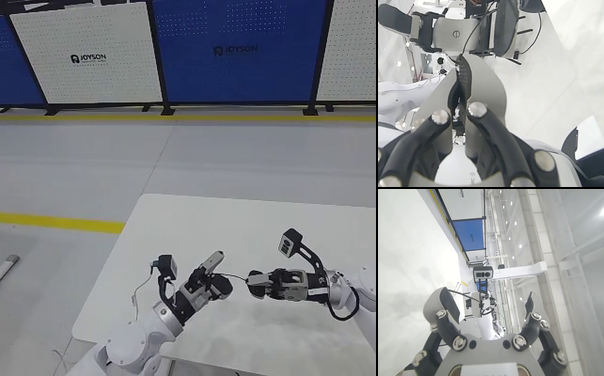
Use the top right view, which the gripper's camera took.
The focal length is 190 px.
The estimated depth of pixel column 532, row 105 from the camera is 7.2 ft.
The camera's distance to pixel column 550, row 23 comes out to 6.2 ft.
In the real scene, pixel column 415, row 62 and pixel column 532, row 105 are separated by 16.2 ft, point to point.
The depth of pixel column 515, row 115 is 9.0 ft.
Between pixel column 395, row 87 and pixel column 515, row 115, the distance is 7.6 ft.
In camera coordinates, pixel column 415, row 62 has a depth of 19.0 ft.
The image puts pixel column 591, row 1 at a depth of 0.9 ft.
